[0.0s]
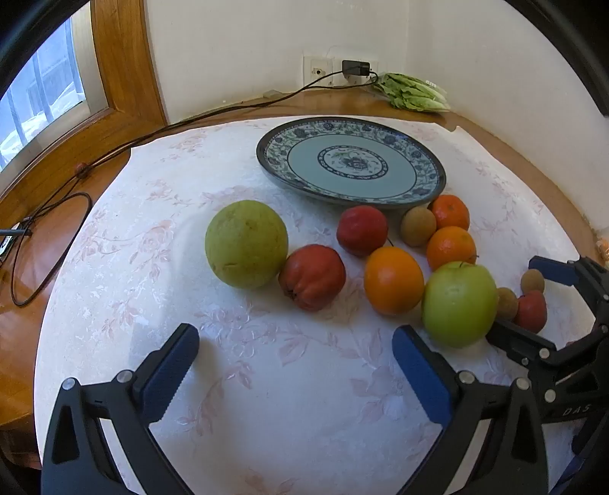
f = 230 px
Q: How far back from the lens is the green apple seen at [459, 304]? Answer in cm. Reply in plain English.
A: Measured from the camera, the green apple seen at [459, 304] is 8.4 cm away.
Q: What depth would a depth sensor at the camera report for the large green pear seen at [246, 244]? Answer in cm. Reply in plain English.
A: The large green pear seen at [246, 244] has a depth from the camera of 10.2 cm.
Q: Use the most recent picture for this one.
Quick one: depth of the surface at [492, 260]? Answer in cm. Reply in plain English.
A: In camera coordinates, the surface at [492, 260] has a depth of 14.0 cm.
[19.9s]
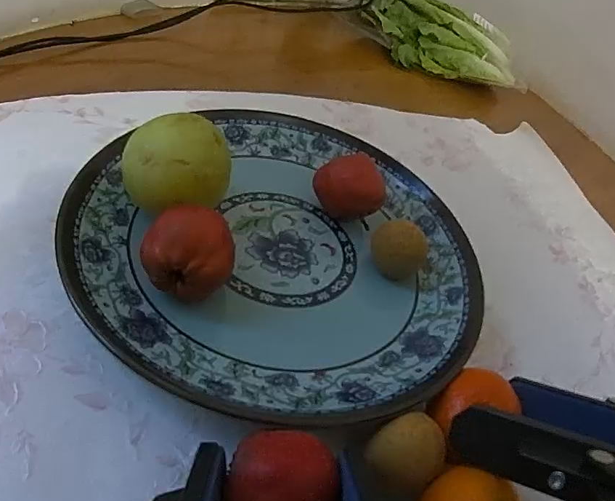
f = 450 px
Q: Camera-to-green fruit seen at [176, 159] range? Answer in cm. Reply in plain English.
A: The green fruit seen at [176, 159] lies at roughly 15.6 cm from the camera.
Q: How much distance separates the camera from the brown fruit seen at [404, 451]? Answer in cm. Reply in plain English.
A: The range from the camera to the brown fruit seen at [404, 451] is 12.0 cm.
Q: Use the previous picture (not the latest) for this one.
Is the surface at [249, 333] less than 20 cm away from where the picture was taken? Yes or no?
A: Yes.
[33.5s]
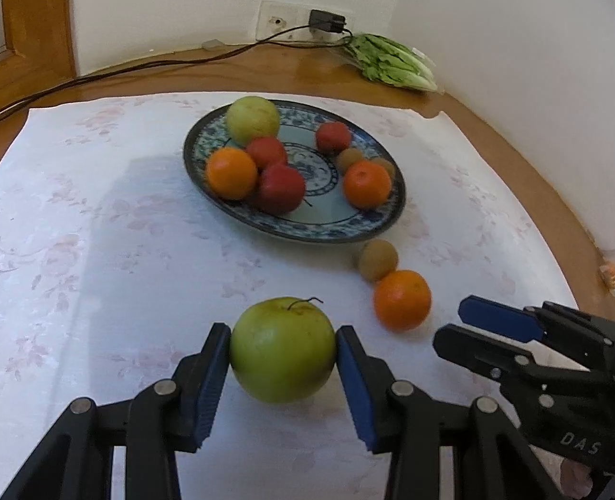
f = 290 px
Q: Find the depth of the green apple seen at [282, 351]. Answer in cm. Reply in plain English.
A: The green apple seen at [282, 351] lies at roughly 9.7 cm from the camera.
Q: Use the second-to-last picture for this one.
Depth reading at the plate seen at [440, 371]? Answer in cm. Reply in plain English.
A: The z-distance from the camera to the plate seen at [440, 371] is 14.9 cm.
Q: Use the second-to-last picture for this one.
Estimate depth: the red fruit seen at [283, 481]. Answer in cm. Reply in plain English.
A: The red fruit seen at [283, 481] has a depth from the camera of 9.6 cm.
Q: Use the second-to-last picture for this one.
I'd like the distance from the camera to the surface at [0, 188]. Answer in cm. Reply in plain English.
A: The camera is separated from the surface at [0, 188] by 17.9 cm.
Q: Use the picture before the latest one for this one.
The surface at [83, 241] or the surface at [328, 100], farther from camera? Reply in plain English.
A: Measured from the camera, the farther of the surface at [83, 241] and the surface at [328, 100] is the surface at [328, 100].
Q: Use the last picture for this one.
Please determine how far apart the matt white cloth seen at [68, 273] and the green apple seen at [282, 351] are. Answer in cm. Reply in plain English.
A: A straight line from the matt white cloth seen at [68, 273] to the green apple seen at [282, 351] would be 13.8 cm long.
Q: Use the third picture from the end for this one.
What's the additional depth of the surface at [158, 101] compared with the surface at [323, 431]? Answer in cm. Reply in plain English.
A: Compared with the surface at [323, 431], the surface at [158, 101] is farther from the lens by 22.3 cm.
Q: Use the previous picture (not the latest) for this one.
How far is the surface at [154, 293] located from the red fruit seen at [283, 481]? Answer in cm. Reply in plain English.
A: As the crow flies, the surface at [154, 293] to the red fruit seen at [283, 481] is 8.4 cm.
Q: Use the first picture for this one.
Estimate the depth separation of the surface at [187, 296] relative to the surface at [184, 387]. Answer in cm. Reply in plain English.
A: Depth-wise, the surface at [187, 296] exceeds the surface at [184, 387] by 3.2 cm.
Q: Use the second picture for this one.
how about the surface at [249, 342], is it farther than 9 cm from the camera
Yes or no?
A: Yes.
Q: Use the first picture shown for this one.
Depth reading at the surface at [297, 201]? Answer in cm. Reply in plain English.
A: The surface at [297, 201] sits 17.4 cm from the camera.
